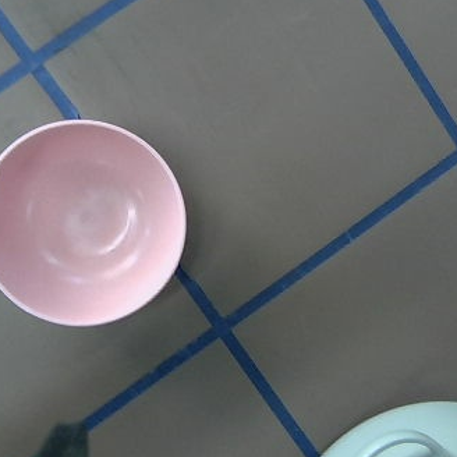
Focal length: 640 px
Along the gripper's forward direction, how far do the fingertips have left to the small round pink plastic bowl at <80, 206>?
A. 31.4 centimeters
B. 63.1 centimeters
A.
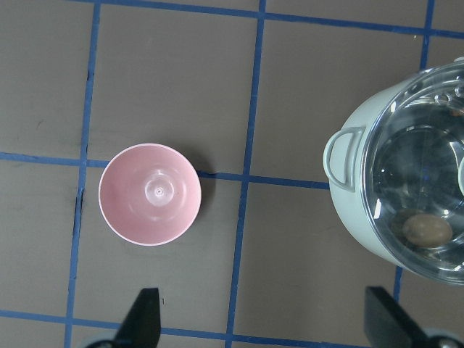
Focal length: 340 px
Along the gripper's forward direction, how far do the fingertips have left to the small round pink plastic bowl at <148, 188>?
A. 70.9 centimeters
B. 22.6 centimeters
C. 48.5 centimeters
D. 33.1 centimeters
D.
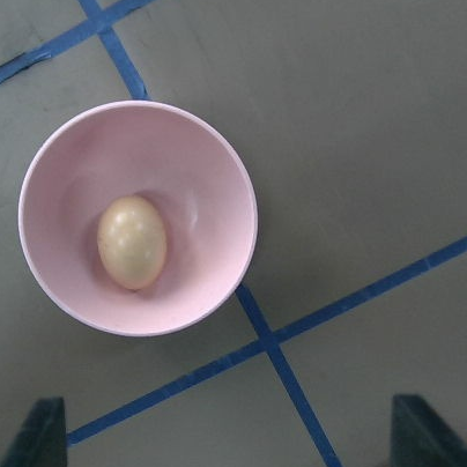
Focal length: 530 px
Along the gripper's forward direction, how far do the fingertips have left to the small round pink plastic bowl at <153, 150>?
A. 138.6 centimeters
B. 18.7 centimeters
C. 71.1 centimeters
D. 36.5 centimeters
B.
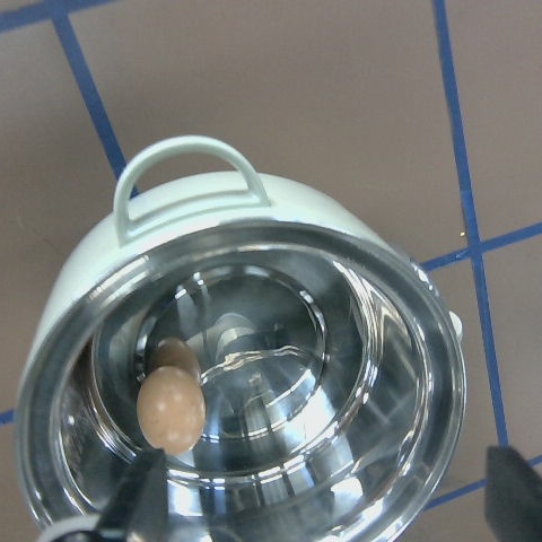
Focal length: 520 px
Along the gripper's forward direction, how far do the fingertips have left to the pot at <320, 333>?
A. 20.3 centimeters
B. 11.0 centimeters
A.
